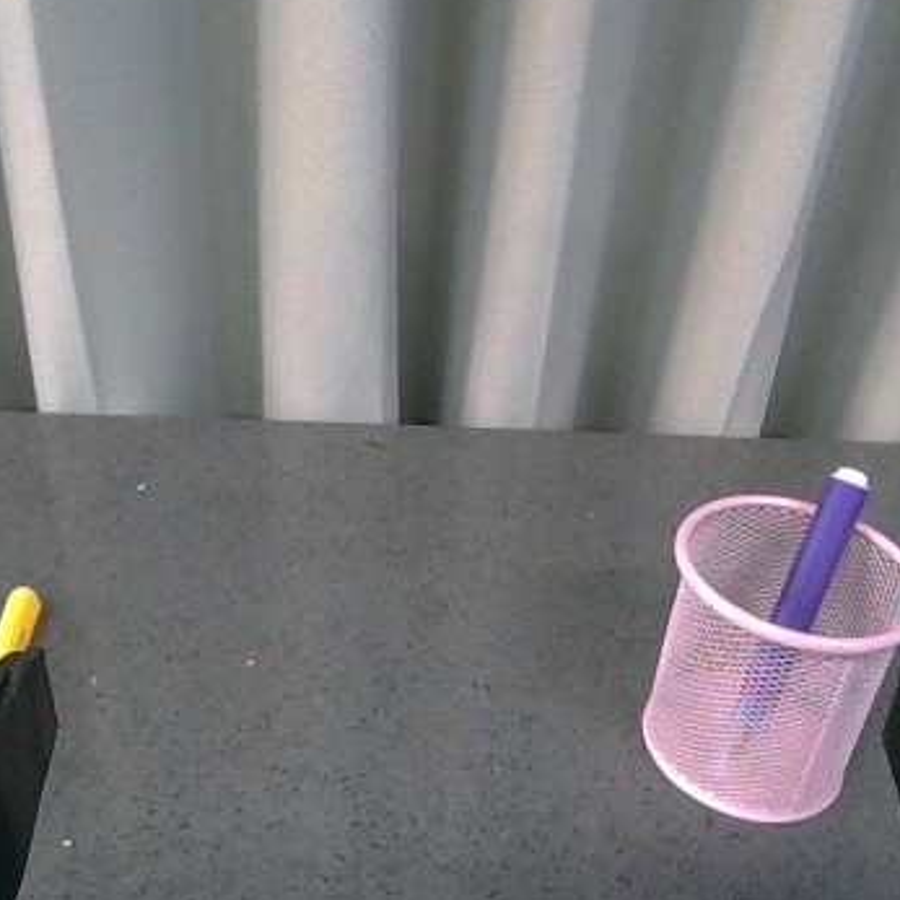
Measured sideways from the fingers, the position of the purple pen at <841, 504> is 17.5 cm to the right.
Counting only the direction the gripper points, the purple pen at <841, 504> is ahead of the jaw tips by 26.0 cm.
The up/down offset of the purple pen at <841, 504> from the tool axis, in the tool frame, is 13.9 cm down.
